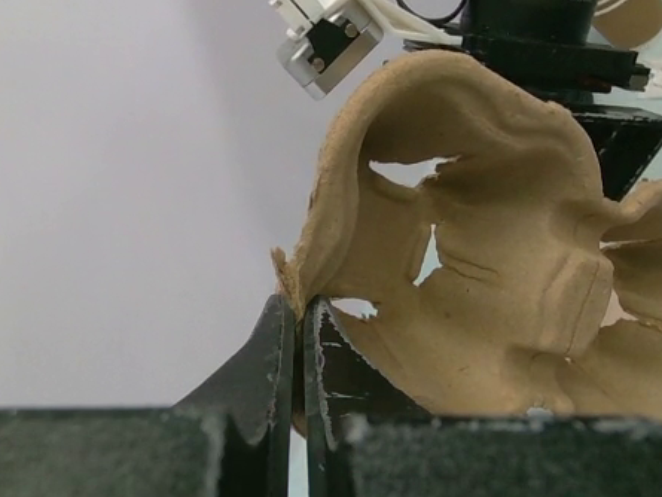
Hey, which is nearer the camera, the spot at pixel column 180, row 304 or the spot at pixel column 609, row 225? -> the spot at pixel column 609, row 225
Hey, which is nearer the camera, the spot at pixel column 293, row 112 or the spot at pixel column 98, row 8? -> the spot at pixel column 98, row 8
Hey, which is nearer the camera, the spot at pixel column 125, row 354 or the spot at pixel column 15, row 64? -> the spot at pixel column 15, row 64
